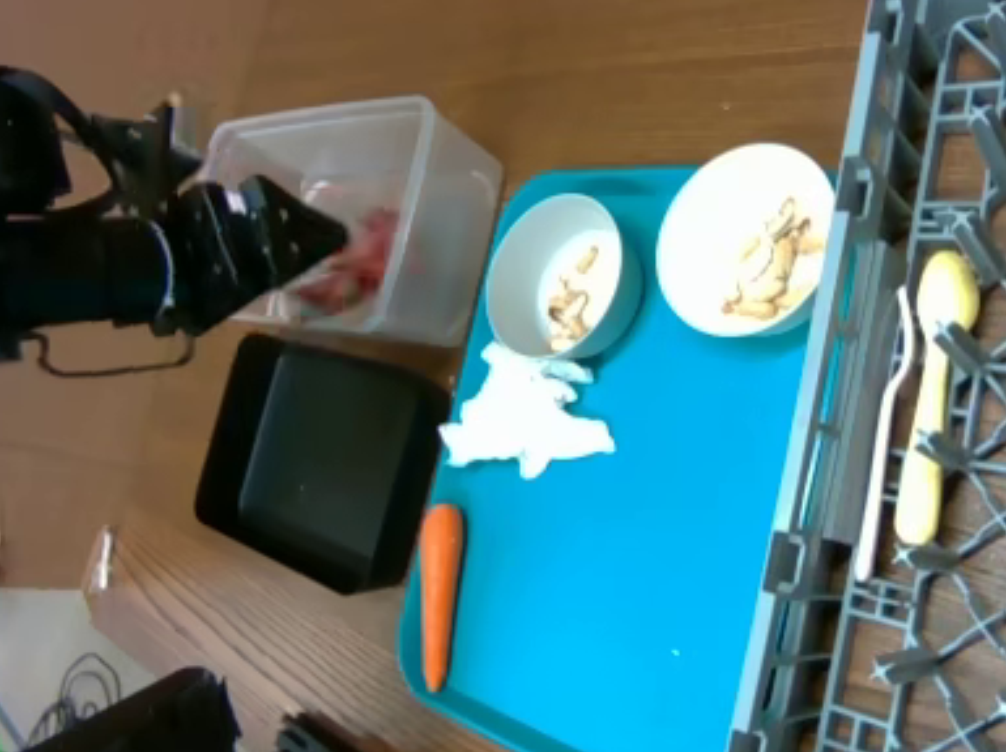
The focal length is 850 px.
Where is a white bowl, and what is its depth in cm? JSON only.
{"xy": [766, 173], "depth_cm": 53.0}
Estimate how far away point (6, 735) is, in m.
3.18
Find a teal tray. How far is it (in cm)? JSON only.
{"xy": [615, 544], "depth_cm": 57.1}
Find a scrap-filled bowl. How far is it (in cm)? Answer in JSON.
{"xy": [563, 288], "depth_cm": 62.8}
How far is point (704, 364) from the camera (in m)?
0.56
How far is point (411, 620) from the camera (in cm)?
65.7
